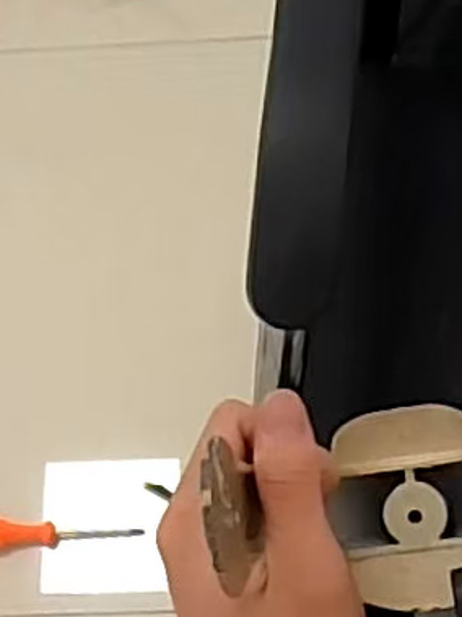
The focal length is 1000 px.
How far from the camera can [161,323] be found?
1265 millimetres

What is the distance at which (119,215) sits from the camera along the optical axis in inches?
50.78

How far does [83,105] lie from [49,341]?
1.062 feet

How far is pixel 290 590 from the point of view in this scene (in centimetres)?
30.4

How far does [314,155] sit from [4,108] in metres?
0.95

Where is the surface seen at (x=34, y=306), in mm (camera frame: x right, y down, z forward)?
(-245, 0, 1255)

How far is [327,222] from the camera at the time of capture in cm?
50.4

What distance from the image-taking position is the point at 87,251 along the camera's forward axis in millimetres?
1277

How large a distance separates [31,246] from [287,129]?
2.684ft

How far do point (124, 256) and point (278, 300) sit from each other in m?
0.78

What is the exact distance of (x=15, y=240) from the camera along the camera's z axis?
4.182 feet

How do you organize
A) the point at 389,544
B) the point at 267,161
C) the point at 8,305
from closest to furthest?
the point at 389,544
the point at 267,161
the point at 8,305

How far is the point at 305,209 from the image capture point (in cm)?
50.0

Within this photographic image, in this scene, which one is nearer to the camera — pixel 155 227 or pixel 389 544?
pixel 389 544

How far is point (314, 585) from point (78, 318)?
979mm

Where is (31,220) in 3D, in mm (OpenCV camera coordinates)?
(-252, -108, 1286)

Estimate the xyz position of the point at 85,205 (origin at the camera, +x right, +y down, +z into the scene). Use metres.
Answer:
(-0.185, -0.126, 1.292)

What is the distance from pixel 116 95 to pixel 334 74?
2.886 feet

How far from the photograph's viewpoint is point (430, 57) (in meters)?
1.36

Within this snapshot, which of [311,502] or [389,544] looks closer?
[311,502]

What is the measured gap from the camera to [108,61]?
4.579 feet

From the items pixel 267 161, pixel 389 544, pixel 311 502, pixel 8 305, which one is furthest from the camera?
pixel 8 305

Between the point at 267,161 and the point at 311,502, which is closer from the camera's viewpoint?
the point at 311,502
